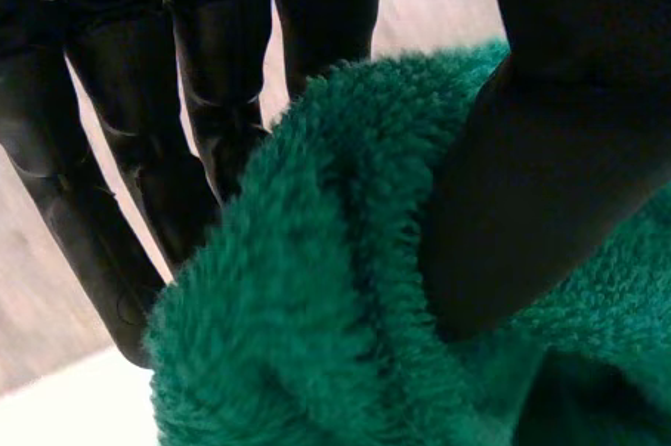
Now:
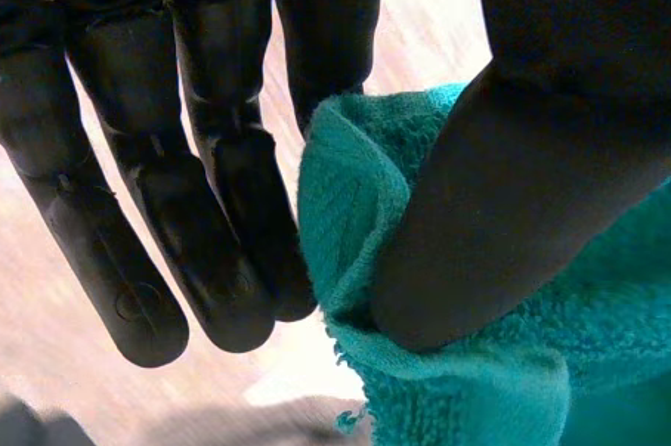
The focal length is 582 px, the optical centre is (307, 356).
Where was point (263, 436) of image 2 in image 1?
out of view
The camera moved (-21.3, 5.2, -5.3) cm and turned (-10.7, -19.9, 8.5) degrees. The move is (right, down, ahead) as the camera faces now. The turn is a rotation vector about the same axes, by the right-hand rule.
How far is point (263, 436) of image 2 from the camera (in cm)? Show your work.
In image 1: out of view, so can't triangulate
Depth ≈ 38.4 cm
